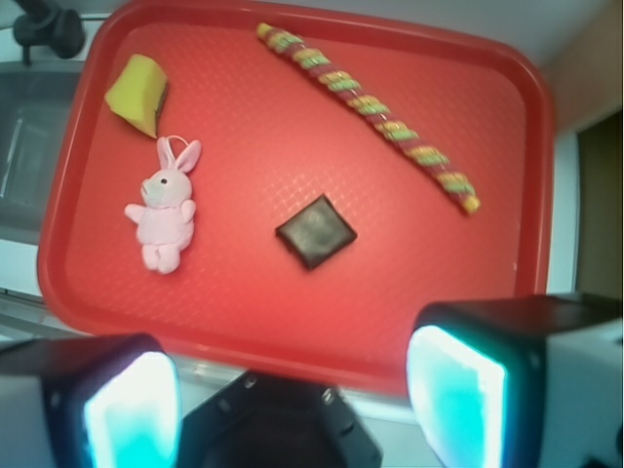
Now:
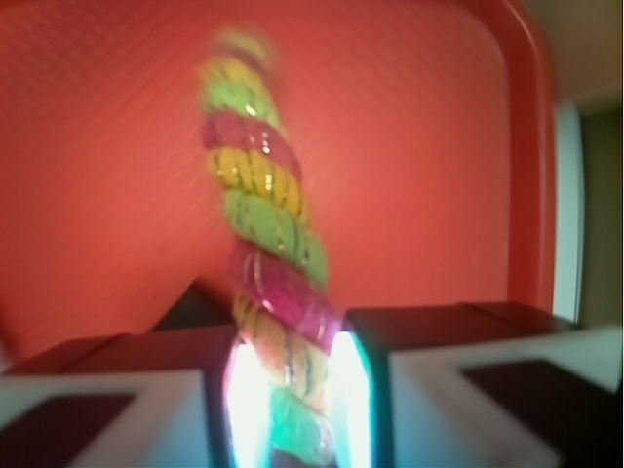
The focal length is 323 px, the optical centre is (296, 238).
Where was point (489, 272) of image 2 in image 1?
[510, 234]
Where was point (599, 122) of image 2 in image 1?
[590, 149]
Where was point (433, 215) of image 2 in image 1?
[473, 192]
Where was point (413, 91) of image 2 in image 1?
[464, 120]
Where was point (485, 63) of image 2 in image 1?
[510, 109]
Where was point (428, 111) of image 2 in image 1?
[473, 132]
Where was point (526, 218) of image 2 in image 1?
[534, 201]
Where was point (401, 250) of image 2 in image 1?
[451, 209]
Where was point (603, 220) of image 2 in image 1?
[593, 212]
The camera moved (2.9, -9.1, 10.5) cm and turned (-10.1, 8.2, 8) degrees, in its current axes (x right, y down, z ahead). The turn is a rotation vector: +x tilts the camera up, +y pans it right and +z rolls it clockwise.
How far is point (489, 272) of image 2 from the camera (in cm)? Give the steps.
In image 1: (510, 234)
Lens distortion: too large to triangulate
Depth ≈ 17.0 cm
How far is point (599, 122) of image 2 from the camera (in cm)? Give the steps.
In image 1: (590, 149)
Lens distortion: too large to triangulate
Depth ≈ 16.8 cm
